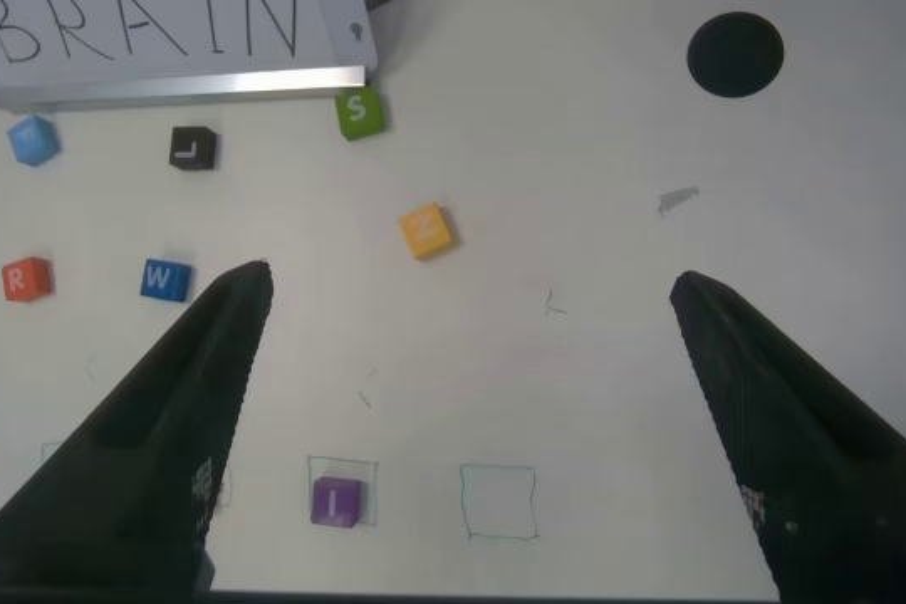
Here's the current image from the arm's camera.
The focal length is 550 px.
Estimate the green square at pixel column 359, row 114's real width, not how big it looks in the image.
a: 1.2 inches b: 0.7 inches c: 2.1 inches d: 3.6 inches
a
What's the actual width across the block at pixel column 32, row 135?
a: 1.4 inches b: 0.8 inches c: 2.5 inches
a
